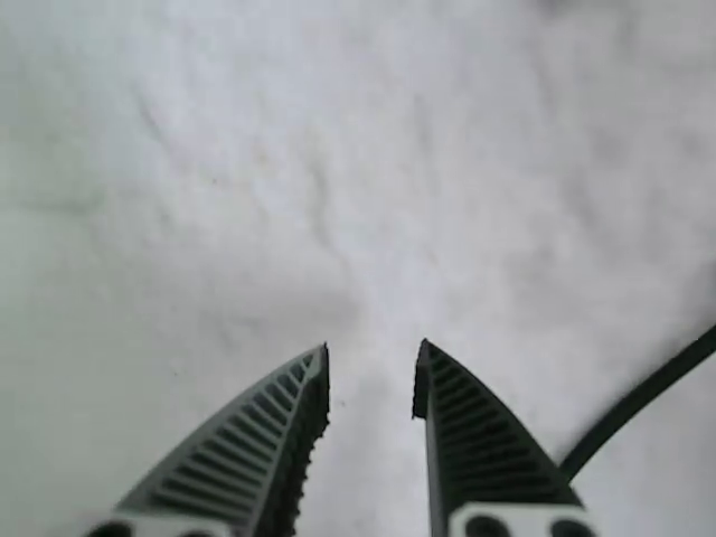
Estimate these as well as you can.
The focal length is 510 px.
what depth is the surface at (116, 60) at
Approx. 13.0 centimeters
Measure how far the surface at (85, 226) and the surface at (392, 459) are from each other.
Approx. 10.8 centimeters
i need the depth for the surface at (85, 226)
Approx. 14.1 centimeters
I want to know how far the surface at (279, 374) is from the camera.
Approx. 11.4 centimeters
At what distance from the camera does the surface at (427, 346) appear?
Approx. 12.3 centimeters
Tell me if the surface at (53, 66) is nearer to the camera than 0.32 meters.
Yep
